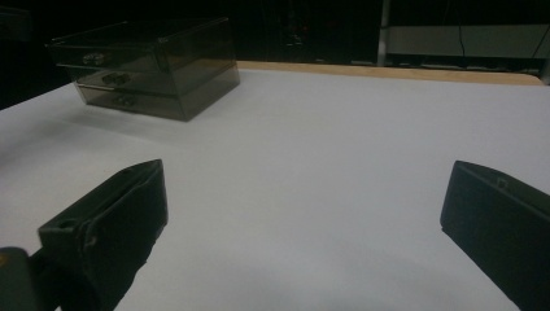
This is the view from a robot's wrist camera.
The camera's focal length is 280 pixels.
How far do you reckon the surface at <481, 29> is from the surface at <175, 150>? I need it in cm. A rough figure will do. Format: JSON
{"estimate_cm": 166}
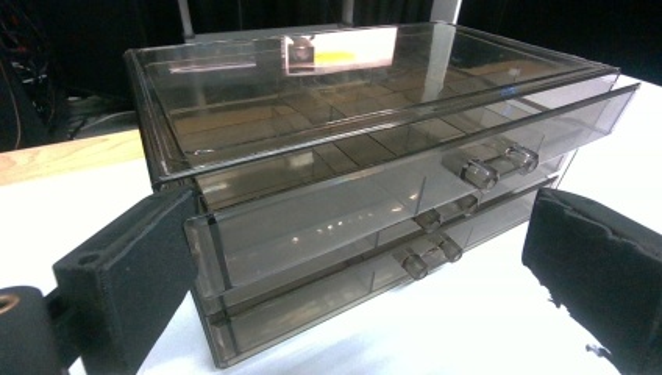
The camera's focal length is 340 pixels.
How far do you reckon the surface at <564, 21> is from the surface at <292, 200>? I need it in cm. A rough figure will do. Format: JSON
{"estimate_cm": 129}
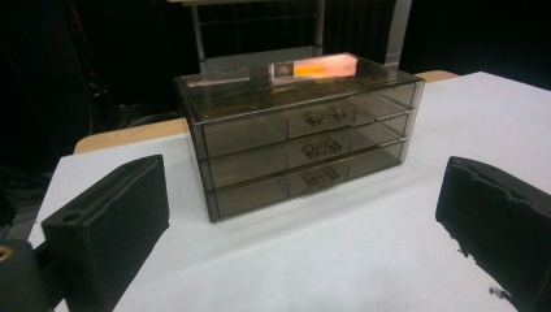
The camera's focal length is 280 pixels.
How far do you reckon the surface at <338, 221> is from the surface at <51, 69>? I need it in cm. A rough figure will do. Format: JSON
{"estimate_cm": 132}
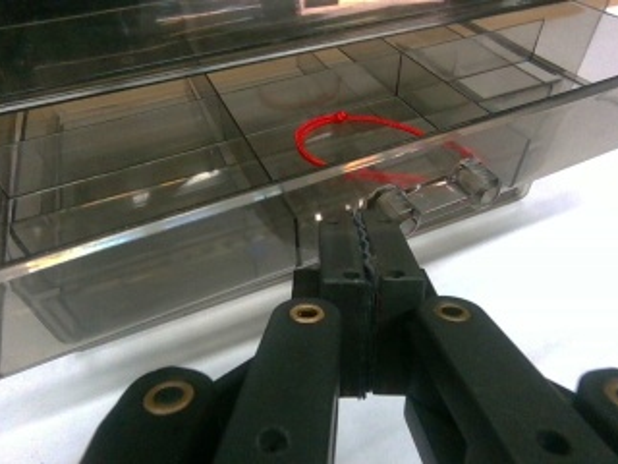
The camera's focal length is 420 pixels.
How far do you reckon the surface at <389, 194> is from the surface at <226, 395>? I need it in cm. A rough figure will do. Format: JSON
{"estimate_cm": 6}
